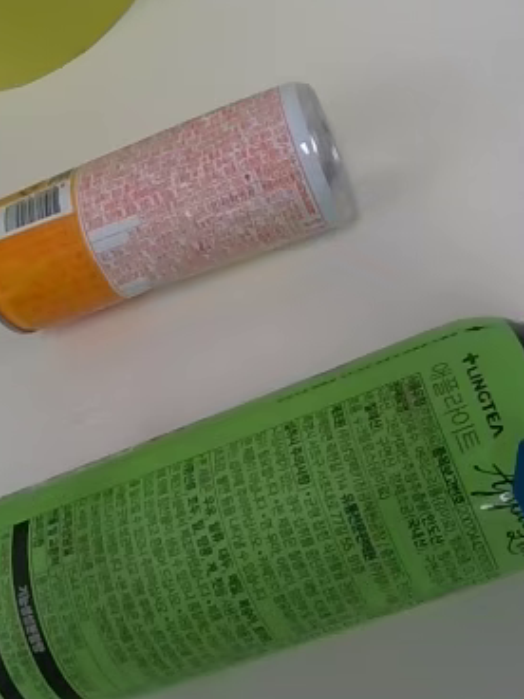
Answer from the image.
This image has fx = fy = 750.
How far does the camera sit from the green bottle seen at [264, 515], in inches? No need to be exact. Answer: 7 in
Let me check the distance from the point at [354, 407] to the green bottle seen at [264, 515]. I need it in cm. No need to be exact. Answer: 3 cm
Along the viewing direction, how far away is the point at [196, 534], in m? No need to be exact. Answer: 0.18 m
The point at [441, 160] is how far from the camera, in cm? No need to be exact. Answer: 27 cm
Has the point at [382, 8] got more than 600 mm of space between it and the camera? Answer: no
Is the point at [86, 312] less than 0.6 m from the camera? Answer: yes
